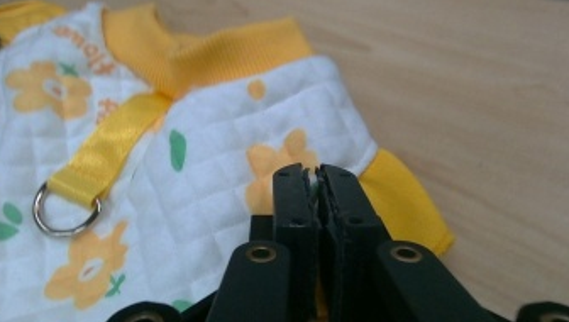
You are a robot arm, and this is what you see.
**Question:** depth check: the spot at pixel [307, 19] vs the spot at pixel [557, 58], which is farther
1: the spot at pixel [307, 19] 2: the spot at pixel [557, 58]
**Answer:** 1: the spot at pixel [307, 19]

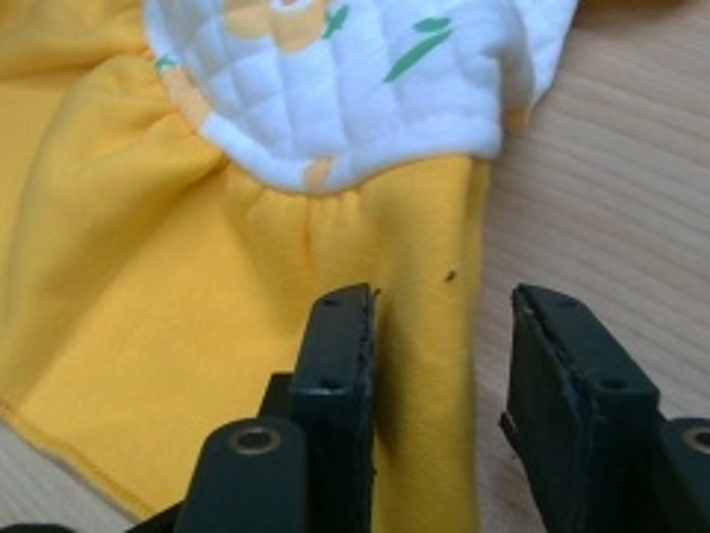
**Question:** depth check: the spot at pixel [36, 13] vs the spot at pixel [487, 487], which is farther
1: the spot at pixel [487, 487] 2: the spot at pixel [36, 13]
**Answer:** 2: the spot at pixel [36, 13]

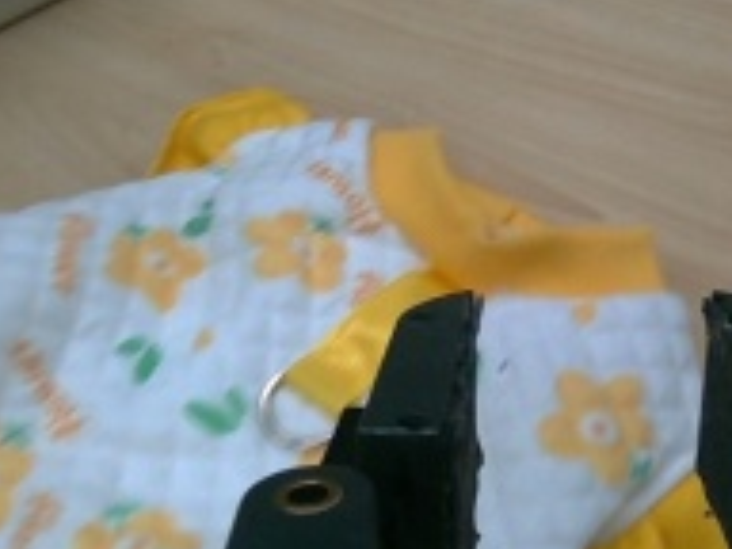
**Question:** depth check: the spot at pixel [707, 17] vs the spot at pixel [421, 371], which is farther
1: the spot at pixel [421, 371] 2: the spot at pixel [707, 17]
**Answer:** 2: the spot at pixel [707, 17]

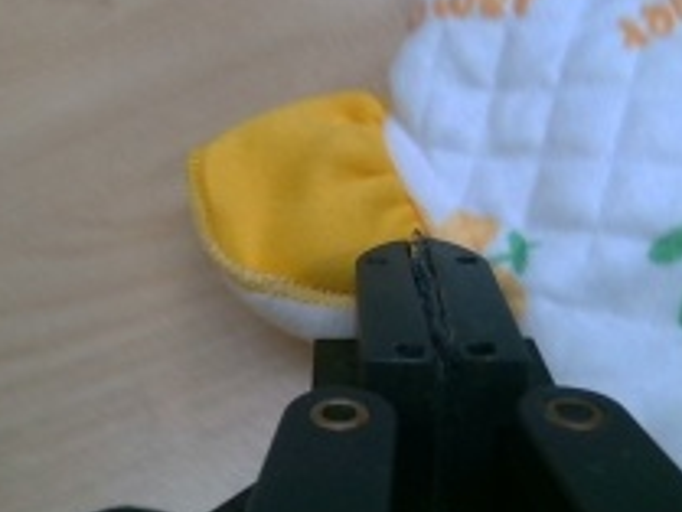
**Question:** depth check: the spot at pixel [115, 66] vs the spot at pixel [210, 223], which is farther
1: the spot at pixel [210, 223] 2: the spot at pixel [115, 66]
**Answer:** 2: the spot at pixel [115, 66]

